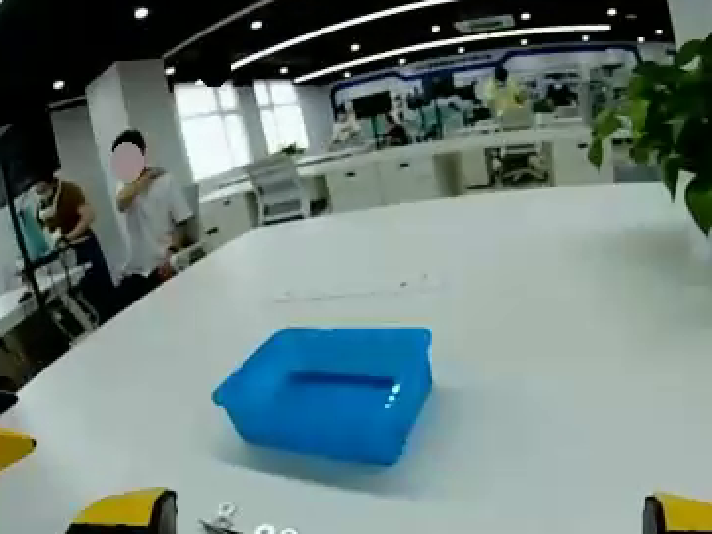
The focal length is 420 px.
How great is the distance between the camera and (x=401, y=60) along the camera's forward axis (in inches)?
194.74

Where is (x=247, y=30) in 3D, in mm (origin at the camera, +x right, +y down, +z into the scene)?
(-1288, -2666, 4064)

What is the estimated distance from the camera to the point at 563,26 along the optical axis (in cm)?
415.1

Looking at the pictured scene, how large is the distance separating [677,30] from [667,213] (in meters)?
2.915

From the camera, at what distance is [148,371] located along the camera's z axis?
21.02 inches

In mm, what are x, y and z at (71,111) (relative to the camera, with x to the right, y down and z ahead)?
(-3127, -1711, 3531)

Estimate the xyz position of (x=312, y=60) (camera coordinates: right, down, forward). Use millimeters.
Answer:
(-645, -2788, 5123)

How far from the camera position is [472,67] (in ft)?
15.608

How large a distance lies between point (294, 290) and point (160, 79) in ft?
13.411

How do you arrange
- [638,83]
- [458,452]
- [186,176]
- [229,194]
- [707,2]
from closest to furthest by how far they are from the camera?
[458,452] → [638,83] → [707,2] → [229,194] → [186,176]

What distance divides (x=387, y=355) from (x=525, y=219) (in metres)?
0.484

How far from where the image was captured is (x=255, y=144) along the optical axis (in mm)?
5437

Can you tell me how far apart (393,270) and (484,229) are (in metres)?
0.203

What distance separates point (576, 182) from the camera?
7.518ft

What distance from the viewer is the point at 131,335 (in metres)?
0.685

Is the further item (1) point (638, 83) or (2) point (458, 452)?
(1) point (638, 83)

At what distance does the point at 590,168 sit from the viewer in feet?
7.294

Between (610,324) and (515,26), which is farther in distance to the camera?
(515,26)

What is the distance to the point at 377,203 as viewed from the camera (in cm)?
276.3

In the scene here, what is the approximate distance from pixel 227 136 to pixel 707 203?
5.510 meters

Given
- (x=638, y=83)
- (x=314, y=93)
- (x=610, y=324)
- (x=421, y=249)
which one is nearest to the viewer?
(x=610, y=324)

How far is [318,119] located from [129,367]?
5.336m
